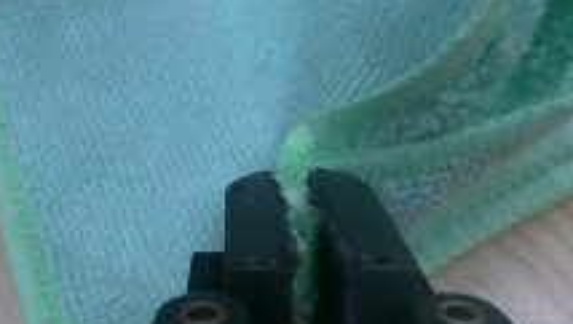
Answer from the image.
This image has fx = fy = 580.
Q1. Pixel x=397, y=76: less than 20 cm from camera?
A1. yep

Q2. what depth is pixel x=338, y=242 at
Answer in centimetres.
A2. 7.8

Q3. Which has the larger distance to the camera, pixel x=494, y=52 or pixel x=41, y=87?
A3. pixel x=41, y=87

Q4. What distance is pixel x=448, y=153 from the camera at in centimetres?
A4. 10.1

